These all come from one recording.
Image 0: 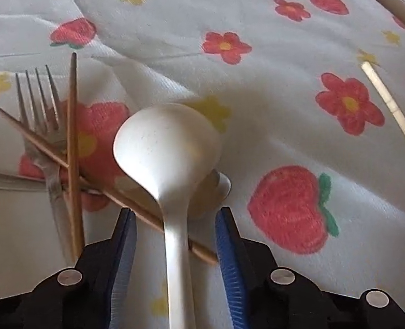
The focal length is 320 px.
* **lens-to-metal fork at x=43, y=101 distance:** 17.2 cm
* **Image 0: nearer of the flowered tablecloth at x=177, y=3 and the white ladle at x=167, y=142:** The white ladle
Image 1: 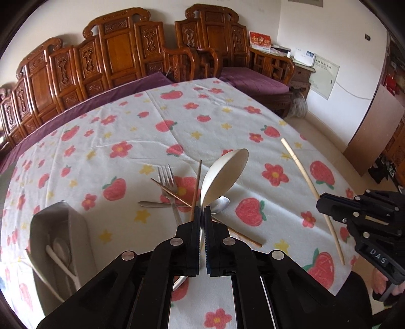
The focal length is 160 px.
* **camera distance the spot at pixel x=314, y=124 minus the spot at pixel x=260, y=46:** 22.6 cm
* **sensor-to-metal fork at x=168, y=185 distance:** 26.3 cm
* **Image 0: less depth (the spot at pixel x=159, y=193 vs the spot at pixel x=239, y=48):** The spot at pixel x=159, y=193
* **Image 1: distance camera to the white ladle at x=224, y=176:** 13.1 cm
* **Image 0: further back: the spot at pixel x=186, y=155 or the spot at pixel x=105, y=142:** The spot at pixel x=105, y=142
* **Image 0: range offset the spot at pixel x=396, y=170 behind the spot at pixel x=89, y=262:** 9.8 cm
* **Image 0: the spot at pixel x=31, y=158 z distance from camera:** 15.3 cm
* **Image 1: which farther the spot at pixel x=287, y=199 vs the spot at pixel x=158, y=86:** The spot at pixel x=158, y=86
